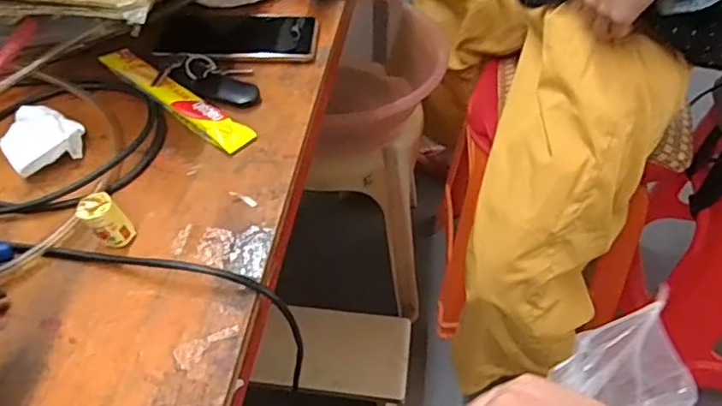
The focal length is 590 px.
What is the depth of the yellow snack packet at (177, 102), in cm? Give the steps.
Endpoints: (104, 55), (246, 146)
Physical span ~ 15.8 cm
Apparent span = sqrt((246 - 104)**2 + (146 - 55)**2) = 169 px
Distance from the camera = focal length * physical span / apparent span = 590 * 15.8 / 169 = 55.2 cm
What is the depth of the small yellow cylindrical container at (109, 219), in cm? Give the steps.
Endpoints: (84, 197), (130, 243)
Physical span ~ 4.8 cm
Apparent span = sqrt((130 - 84)**2 + (243 - 197)**2) = 65 px
Distance from the camera = focal length * physical span / apparent span = 590 * 4.8 / 65 = 43.6 cm
